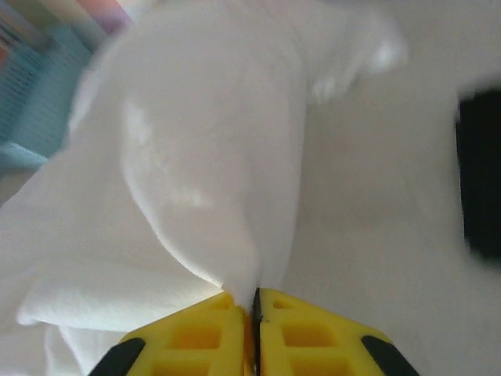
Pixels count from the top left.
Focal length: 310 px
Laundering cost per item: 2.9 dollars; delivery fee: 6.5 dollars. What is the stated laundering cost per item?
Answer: 2.9 dollars
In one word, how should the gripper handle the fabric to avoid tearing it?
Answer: Gently
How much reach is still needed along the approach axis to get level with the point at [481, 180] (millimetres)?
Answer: 163
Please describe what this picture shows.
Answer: A yellow and black gripper is at a piece of white fabric above a pale surface, with a dark object to the right and a light blue item in the upper left.
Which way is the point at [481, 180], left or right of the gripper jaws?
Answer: right
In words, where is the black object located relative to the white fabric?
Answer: The black object is to the right of the white fabric.
